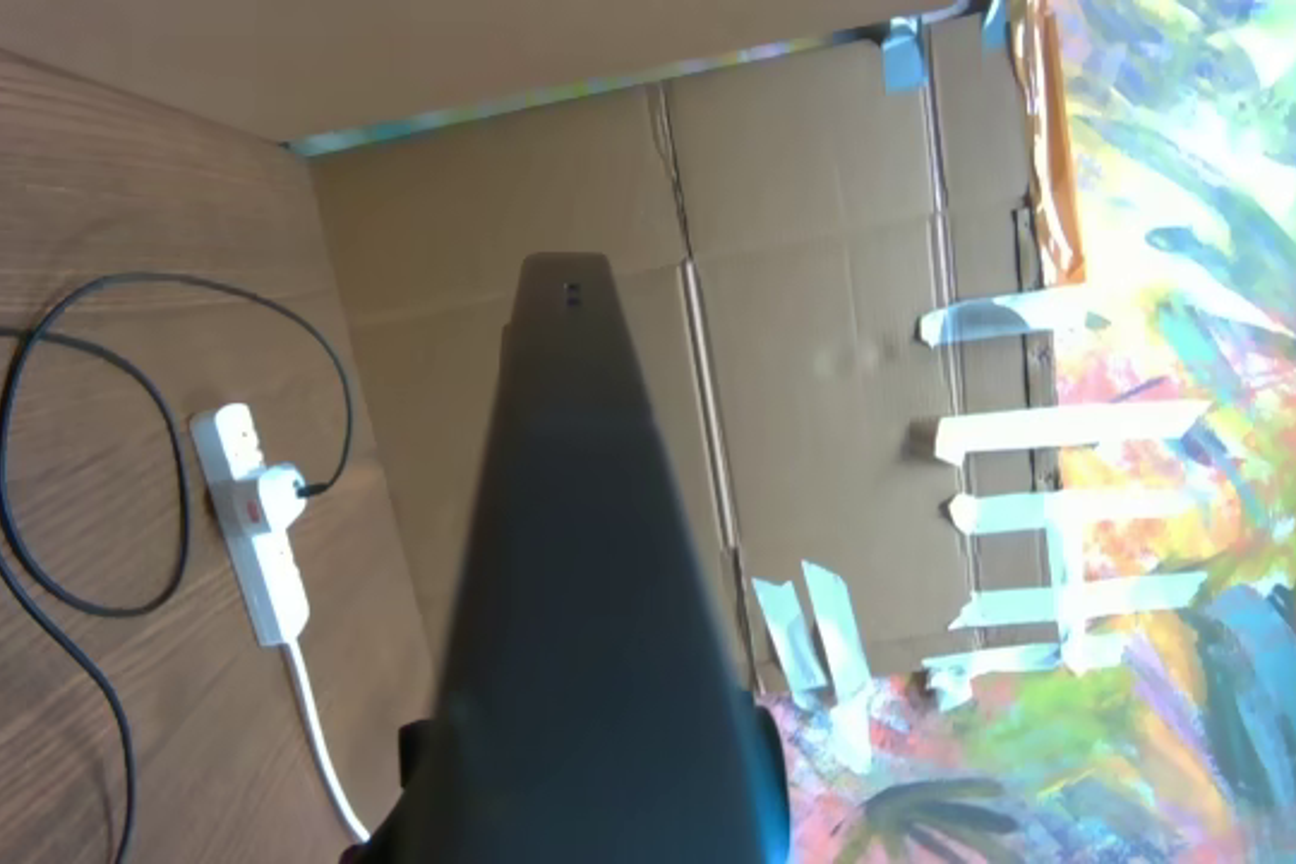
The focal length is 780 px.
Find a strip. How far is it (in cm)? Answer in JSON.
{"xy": [1074, 423], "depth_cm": 95.7}
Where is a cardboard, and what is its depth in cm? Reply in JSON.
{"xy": [289, 68], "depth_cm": 63.9}
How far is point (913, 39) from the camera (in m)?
0.885
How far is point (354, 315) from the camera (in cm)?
100.7
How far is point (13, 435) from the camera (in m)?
0.444
